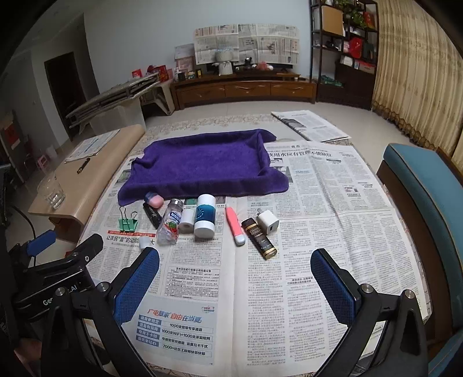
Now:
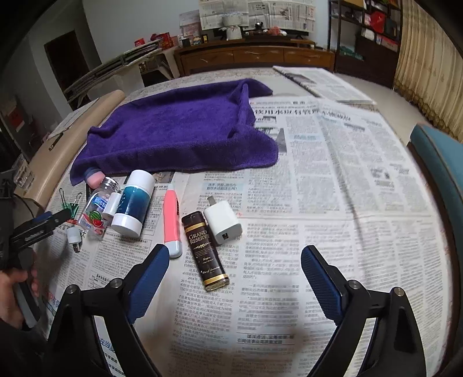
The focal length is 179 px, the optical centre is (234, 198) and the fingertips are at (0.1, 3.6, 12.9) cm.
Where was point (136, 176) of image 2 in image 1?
[205, 198]
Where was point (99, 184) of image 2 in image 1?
[161, 203]
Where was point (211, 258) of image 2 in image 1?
[265, 240]
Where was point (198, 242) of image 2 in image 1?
[256, 233]
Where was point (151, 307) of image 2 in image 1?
[231, 277]
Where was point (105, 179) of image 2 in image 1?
[172, 200]
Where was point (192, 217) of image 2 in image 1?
[248, 221]
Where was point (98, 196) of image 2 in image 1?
[172, 211]
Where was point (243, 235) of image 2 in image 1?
[278, 228]
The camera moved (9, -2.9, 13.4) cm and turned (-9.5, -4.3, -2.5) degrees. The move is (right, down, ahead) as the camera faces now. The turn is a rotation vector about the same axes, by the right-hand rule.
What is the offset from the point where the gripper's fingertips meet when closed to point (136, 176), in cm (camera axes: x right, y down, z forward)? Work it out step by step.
Same point in image 1: (205, 198)
Lens distortion: too large to triangulate
Depth ≈ 18.8 cm
Right of the camera ≈ -11.7 cm
Down from the camera ≈ -2.6 cm
Offset = (right, down, depth) − fingertips = (-11.7, -2.6, 18.8) − (0.1, 3.6, 12.9) = (-11.8, -6.2, 5.9) cm
If I closed now, would that point be between the fingertips? no
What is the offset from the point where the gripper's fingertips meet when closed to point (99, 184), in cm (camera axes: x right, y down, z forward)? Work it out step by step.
Same point in image 1: (161, 203)
Lens distortion: too large to triangulate
Depth ≈ 22.9 cm
Right of the camera ≈ -22.1 cm
Down from the camera ≈ -2.3 cm
Offset = (right, down, depth) − fingertips = (-22.1, -2.3, 22.9) − (0.1, 3.6, 12.9) = (-22.2, -5.9, 10.0) cm
If I closed now, would that point be between the fingertips? no
